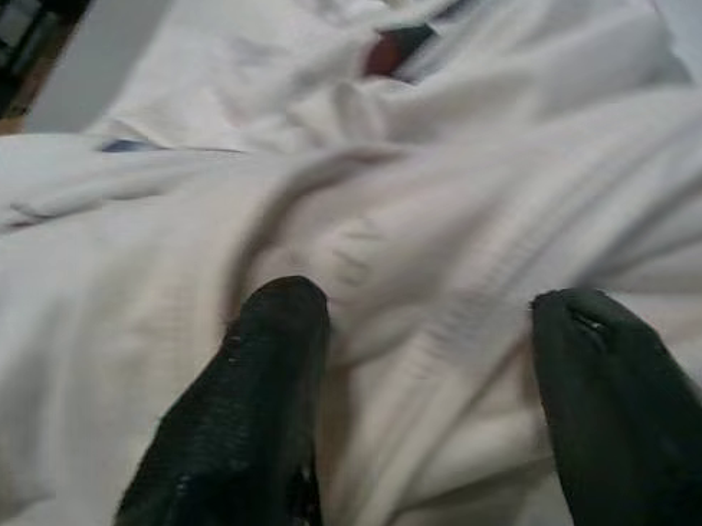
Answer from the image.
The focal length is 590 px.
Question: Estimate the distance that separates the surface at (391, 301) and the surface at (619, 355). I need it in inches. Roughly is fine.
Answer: That's roughly 2 in.

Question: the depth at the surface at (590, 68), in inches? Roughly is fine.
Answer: 5 in or so.

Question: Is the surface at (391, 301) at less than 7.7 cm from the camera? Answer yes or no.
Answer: No.

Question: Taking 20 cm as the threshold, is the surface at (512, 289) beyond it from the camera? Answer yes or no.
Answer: No.

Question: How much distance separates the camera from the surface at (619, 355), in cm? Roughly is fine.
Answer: 7 cm from the camera.

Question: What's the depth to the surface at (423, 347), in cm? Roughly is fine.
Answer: Depth: 11 cm.

